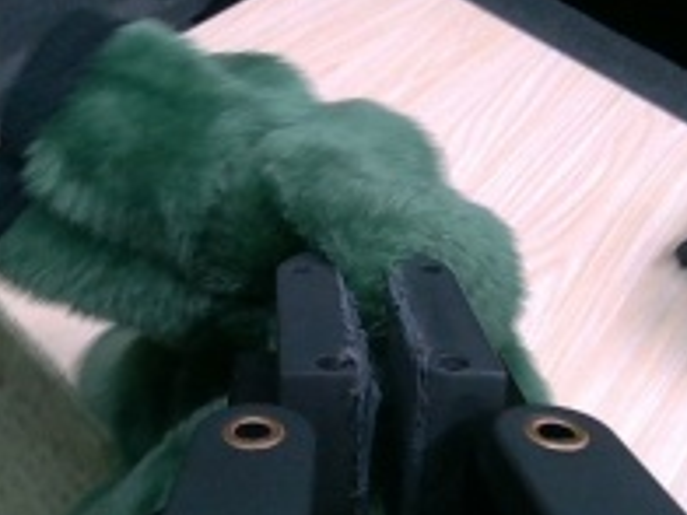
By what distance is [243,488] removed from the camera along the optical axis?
0.209ft

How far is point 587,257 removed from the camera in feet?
1.851

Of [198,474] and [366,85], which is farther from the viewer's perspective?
[366,85]

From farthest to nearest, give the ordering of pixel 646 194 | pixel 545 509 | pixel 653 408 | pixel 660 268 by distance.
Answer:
pixel 646 194, pixel 660 268, pixel 653 408, pixel 545 509

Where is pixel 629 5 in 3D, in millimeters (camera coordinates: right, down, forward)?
(560, -499, 1543)

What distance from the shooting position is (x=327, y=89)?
636 mm

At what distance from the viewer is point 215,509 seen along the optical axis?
61mm

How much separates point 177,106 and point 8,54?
63.81 inches

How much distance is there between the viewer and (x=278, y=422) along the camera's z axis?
0.241 feet

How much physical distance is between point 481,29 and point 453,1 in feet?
0.151

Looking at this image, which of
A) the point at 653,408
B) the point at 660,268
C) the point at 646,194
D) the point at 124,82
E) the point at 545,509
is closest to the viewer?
the point at 545,509

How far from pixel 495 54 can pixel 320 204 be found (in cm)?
61.5

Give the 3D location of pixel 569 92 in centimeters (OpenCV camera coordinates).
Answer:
(19.6, -14.4, 67.9)

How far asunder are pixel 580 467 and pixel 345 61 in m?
0.621

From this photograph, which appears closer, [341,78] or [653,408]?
[653,408]

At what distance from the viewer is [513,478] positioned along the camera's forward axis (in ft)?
0.225

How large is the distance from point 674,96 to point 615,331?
1373 millimetres

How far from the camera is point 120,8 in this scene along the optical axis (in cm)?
171.8

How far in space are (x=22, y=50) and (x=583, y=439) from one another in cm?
173.5

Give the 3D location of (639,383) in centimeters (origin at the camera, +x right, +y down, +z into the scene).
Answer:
(18.9, 8.1, 50.2)

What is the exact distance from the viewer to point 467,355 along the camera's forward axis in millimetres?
83

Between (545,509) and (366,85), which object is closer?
(545,509)

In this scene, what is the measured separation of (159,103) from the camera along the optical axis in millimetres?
158
